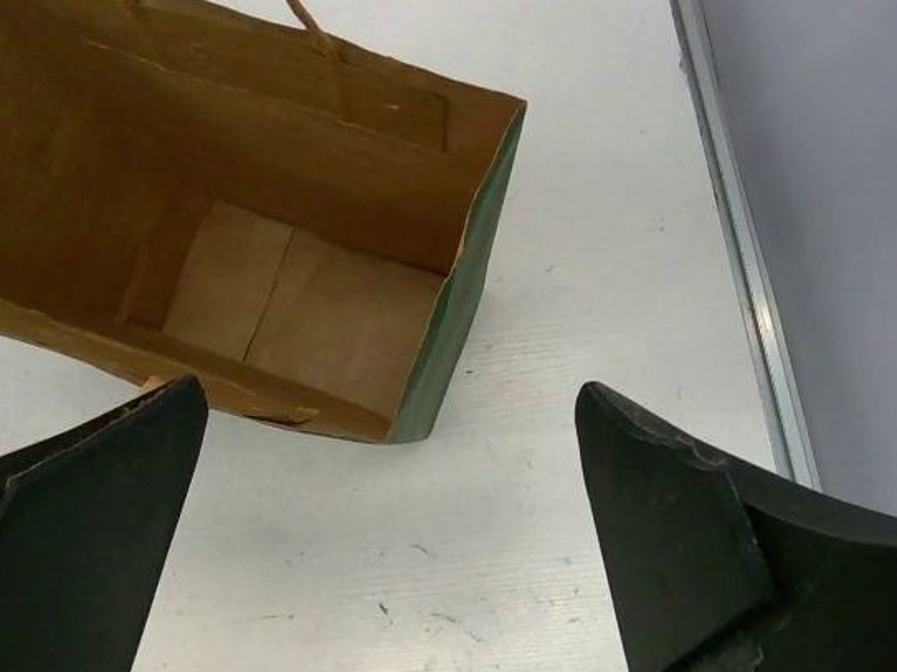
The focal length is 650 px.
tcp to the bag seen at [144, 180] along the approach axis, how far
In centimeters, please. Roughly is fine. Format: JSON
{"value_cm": 22}
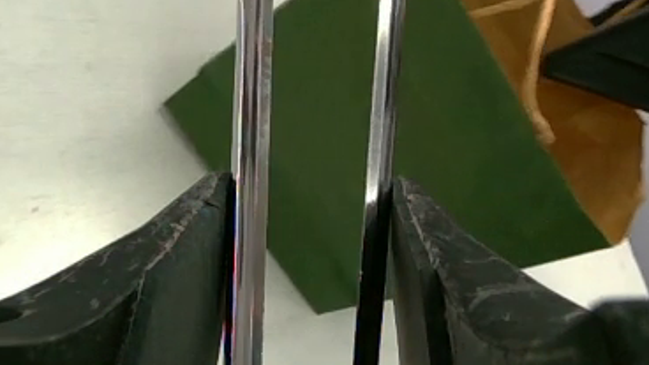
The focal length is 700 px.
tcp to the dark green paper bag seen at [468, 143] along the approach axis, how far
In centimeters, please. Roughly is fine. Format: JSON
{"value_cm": 15}
